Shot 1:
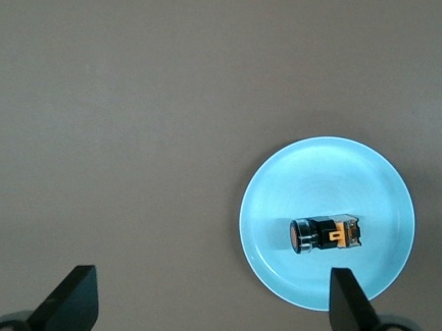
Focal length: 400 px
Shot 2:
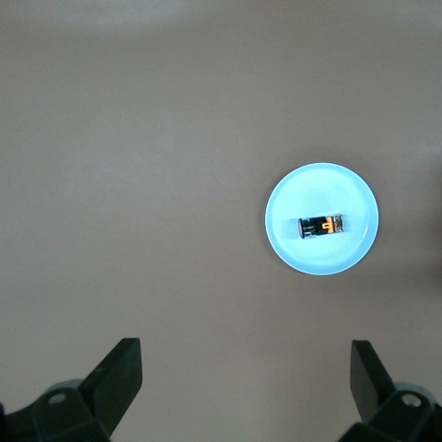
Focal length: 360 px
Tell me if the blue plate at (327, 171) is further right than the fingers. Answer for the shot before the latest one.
Yep
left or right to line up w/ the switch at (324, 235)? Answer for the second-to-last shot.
Right
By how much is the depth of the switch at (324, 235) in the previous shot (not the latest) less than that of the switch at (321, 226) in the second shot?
17.5 centimeters
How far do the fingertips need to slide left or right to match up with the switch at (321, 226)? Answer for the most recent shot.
9.4 centimeters to the right
